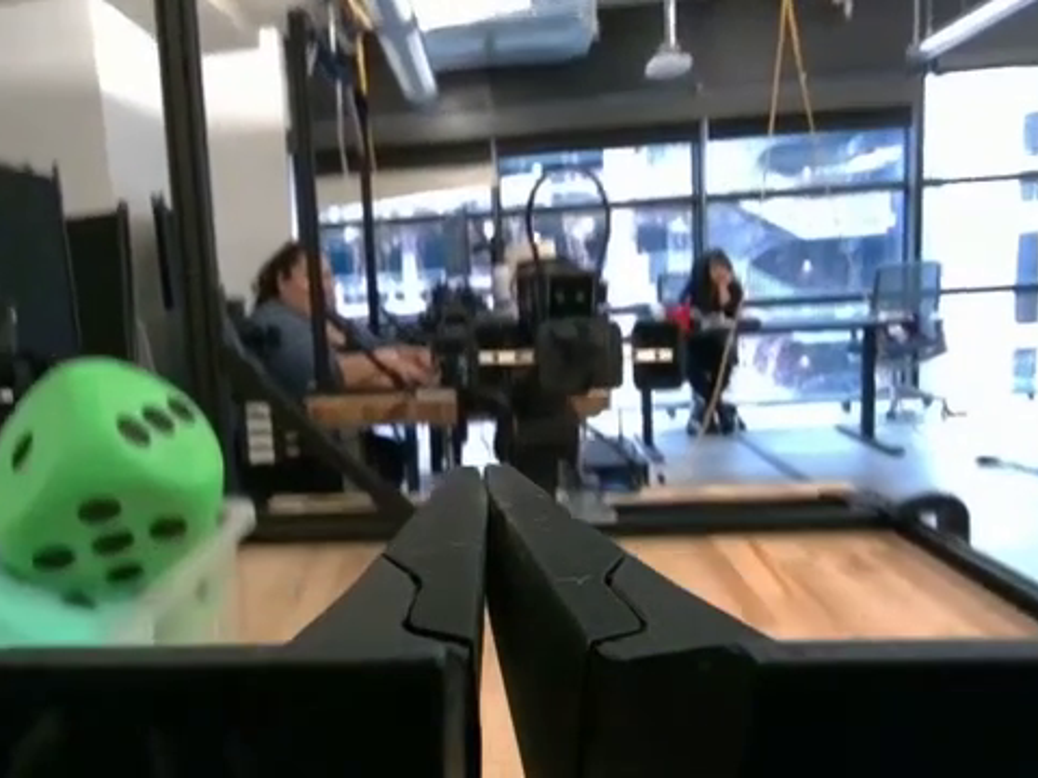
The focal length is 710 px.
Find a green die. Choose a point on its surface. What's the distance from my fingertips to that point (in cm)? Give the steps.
Where the fingertips would meet: pixel (493, 505), depth ≈ 10.9 cm
Green die: pixel (107, 461), depth ≈ 28.5 cm
Ahead = object depth − fingertip depth = 28.5 − 10.9 = 17.6 cm
Right of the fingertips ≈ -14.0 cm
Down from the fingertips ≈ 1.2 cm
Total distance = √(ahead² + right² + down²) = √(17.6² + (-14.0)² + 1.2²) = 22.5 cm
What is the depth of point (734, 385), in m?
4.74
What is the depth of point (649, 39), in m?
4.60
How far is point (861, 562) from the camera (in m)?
0.65
